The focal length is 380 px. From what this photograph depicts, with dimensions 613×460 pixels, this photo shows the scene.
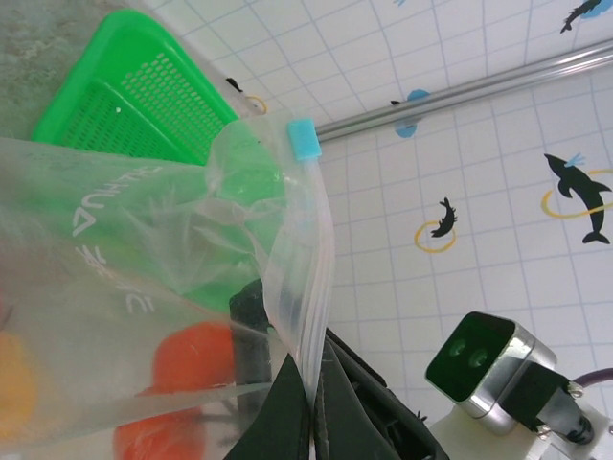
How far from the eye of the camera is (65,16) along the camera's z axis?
0.42 meters

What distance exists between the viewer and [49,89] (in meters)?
0.39

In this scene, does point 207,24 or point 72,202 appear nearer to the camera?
point 72,202

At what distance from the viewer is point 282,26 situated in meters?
0.61

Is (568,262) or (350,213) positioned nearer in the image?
(568,262)

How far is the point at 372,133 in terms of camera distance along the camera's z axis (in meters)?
0.88

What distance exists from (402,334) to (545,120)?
1.652 feet

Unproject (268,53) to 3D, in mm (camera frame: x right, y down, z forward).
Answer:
(-66, -320, 670)

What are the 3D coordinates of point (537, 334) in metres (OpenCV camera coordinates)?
(0.409, 0.181, 0.654)

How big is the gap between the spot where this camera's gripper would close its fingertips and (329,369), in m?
0.02

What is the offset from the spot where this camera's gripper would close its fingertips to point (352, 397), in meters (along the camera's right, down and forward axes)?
(0.007, -0.004, -0.030)

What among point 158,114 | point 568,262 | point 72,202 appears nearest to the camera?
point 72,202

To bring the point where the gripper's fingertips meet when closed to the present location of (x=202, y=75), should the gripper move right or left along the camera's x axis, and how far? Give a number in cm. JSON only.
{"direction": "left", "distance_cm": 12.8}

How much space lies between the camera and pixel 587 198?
2.185 ft

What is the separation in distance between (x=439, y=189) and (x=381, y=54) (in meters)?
0.29

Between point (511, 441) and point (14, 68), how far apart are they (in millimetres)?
481

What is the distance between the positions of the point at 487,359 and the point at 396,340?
2.083ft

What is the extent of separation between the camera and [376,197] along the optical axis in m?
0.84

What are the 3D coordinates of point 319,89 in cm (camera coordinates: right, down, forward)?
(2.9, -29.3, 77.3)

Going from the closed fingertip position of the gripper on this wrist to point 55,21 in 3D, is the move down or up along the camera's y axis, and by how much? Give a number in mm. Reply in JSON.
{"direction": "up", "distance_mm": 261}

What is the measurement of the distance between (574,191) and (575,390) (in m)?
0.68

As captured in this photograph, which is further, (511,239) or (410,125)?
(410,125)

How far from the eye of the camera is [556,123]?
2.337ft

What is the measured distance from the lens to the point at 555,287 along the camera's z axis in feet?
2.16

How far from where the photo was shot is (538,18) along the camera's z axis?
622 millimetres

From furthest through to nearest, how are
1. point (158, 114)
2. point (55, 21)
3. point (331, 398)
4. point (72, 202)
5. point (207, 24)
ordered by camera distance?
point (207, 24), point (158, 114), point (55, 21), point (72, 202), point (331, 398)

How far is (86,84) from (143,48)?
0.12 metres
